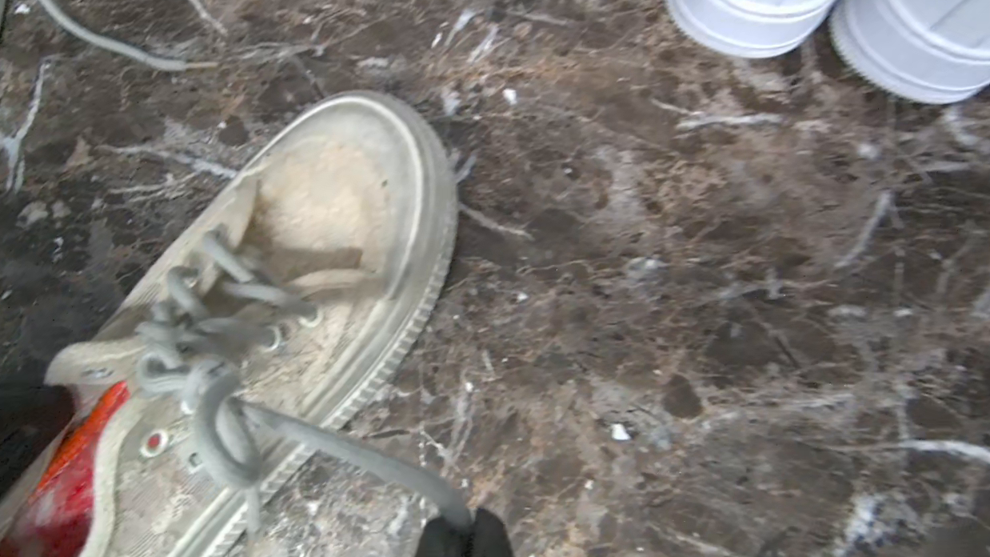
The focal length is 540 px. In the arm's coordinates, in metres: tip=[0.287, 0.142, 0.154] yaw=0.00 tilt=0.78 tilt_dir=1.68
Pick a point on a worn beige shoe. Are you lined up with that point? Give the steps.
Worn beige shoe: at (259, 334)
Spot straight below the gripper: (494, 470)
Gap right in the image ≈ -0.082 m
Gap up in the image ≈ 0.046 m
Image right, in the arm's axes = (cos(yaw), sin(yaw)) = (cos(0.00), sin(0.00)) = (1.000, 0.000)
Image up, in the arm's axes = (-sin(yaw), cos(yaw)) = (0.000, 1.000)
Move = gap right * image right + gap up * image up = -0.082 * (1.000, 0.000) + 0.046 * (0.000, 1.000) = (-0.082, 0.046) m
Goal = tip + move = (0.287, 0.142) + (-0.082, 0.046) = (0.205, 0.188) m
Distance to move = sqrt((-0.082)^2 + 0.046^2) = 0.094 m
Lined up (within 0.02 m)? 0.094 >= 0.02, so no
